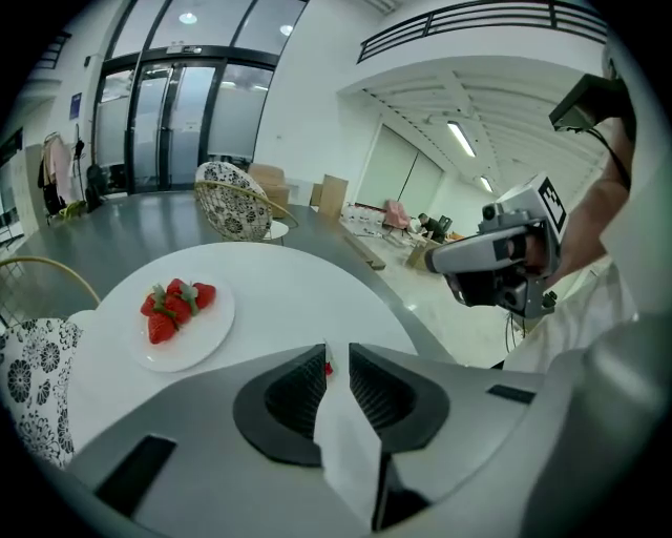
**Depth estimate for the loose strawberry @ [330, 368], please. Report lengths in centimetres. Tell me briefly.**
Around 16 cm.

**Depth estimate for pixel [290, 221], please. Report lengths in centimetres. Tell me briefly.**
Around 229 cm.

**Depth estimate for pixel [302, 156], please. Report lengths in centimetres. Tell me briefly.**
Around 262 cm.

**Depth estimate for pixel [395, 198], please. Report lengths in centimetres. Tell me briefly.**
Around 440 cm.

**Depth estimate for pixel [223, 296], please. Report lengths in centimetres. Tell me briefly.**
Around 19 cm.

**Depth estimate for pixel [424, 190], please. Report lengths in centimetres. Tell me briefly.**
Around 474 cm.

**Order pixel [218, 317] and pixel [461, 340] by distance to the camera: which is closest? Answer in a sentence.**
Pixel [218, 317] is the nearer one.

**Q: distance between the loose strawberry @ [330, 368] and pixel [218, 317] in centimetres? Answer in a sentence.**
It comes to 15 cm.

